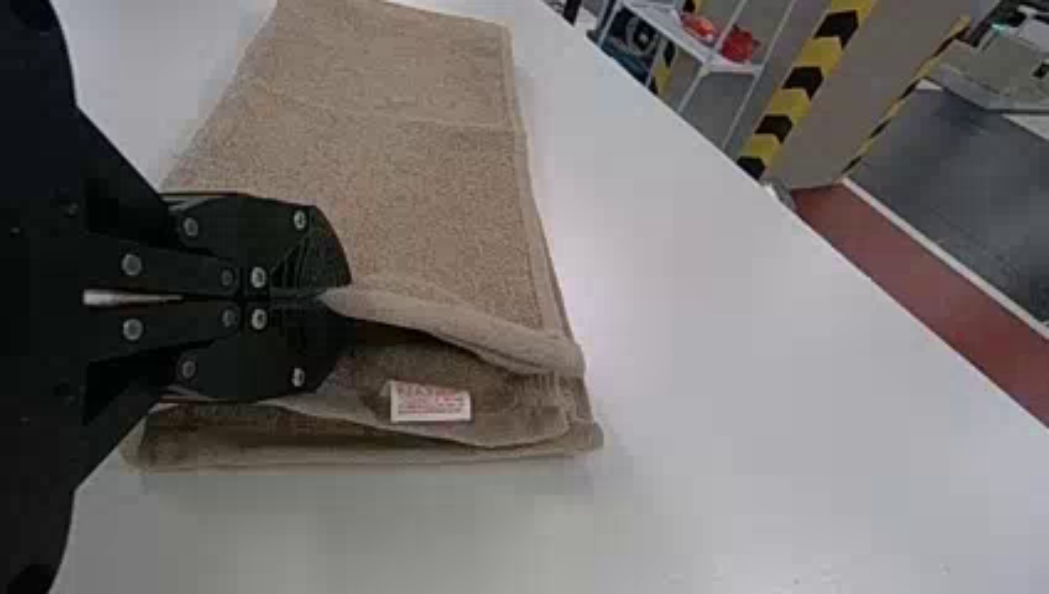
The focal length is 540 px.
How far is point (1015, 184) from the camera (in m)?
3.604
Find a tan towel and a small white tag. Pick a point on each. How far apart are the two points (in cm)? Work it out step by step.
Tan towel: at (362, 127), depth ~ 33.1 cm
Small white tag: at (421, 402), depth ~ 20.0 cm
Gap across the image ~ 15.7 cm
Depth gap = 33.1 - 20.0 = 13.1 cm
Total distance = sqrt(gap across the image**2 + depth gap**2) = sqrt(15.7**2 + 13.1**2) = 20.4 cm
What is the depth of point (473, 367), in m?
0.220
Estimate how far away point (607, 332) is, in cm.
27.4
